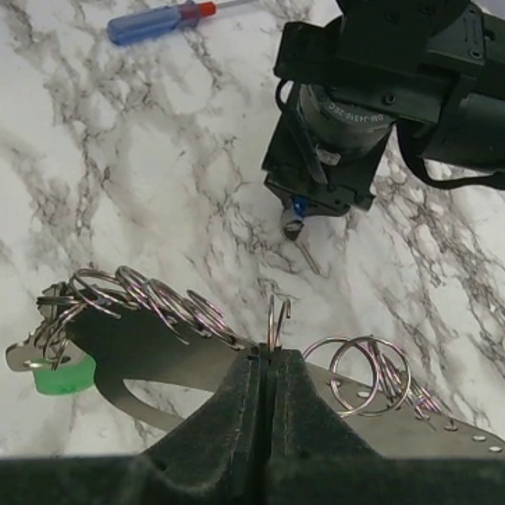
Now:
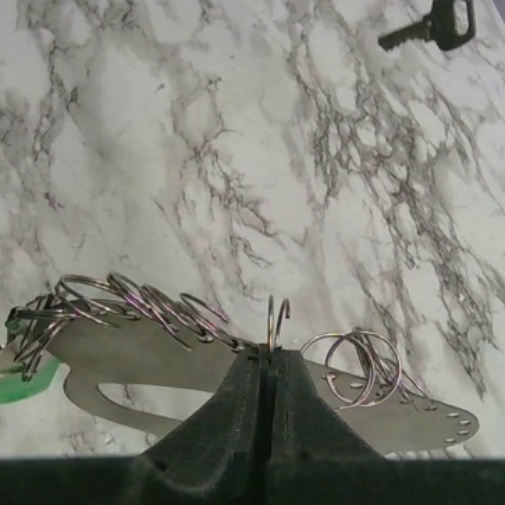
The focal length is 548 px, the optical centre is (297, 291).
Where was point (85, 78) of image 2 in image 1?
[115, 157]
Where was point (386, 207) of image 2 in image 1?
[406, 231]
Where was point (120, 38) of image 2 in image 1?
[142, 117]
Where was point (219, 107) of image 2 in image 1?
[236, 163]
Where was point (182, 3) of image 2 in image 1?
[195, 76]
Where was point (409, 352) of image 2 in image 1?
[444, 367]
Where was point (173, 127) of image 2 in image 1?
[196, 187]
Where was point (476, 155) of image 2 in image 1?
hidden
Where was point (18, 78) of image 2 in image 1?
[58, 167]
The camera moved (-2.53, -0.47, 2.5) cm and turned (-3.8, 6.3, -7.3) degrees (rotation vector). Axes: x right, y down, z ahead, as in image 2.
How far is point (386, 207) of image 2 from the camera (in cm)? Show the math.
In image 1: (406, 231)
Lens distortion: small
Corrected for the turn = (406, 231) rotated by (3.8, -6.3, 7.3) degrees = (354, 206)
Parallax in x = 354 - 386 = -32 px
Pixels from centre = 354 - 297 = 57 px
Depth = (focal length × move right - pixels from centre × move ahead) / parallax = (548 × (-2.53) - 57 × 2.5) / (-32) = (-1386.44 - 142.5) / (-32) = -1528.94 / (-32) = 47.8 cm
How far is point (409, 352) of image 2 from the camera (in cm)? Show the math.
In image 1: (444, 367)
Lens distortion: small
Corrected for the turn = (444, 367) rotated by (3.8, -6.3, 7.3) degrees = (372, 343)
Parallax in x = 372 - 409 = -37 px
Pixels from centre = 372 - 297 = 75 px
Depth = (focal length × move right - pixels from centre × move ahead) / parallax = (548 × (-2.53) - 75 × 2.5) / (-37) = (-1386.44 - 187.5) / (-37) = -1573.94 / (-37) = 42.5 cm
